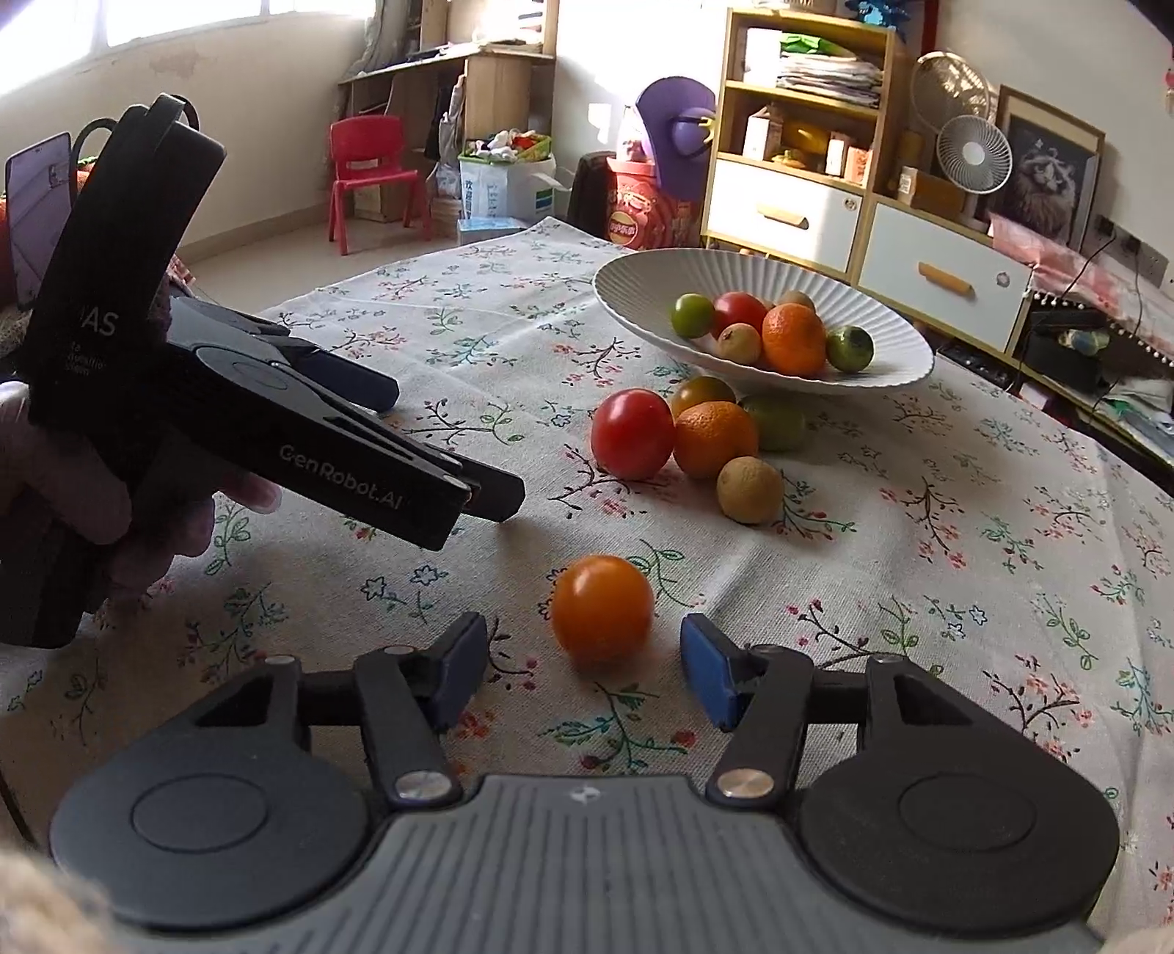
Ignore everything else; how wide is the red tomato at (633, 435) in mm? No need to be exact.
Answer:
33 mm or so.
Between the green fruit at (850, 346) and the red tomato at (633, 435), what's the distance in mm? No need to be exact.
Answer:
About 148 mm apart.
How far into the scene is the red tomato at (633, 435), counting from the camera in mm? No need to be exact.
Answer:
208 mm.
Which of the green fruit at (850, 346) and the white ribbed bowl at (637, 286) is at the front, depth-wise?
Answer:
It looks like the green fruit is nearer.
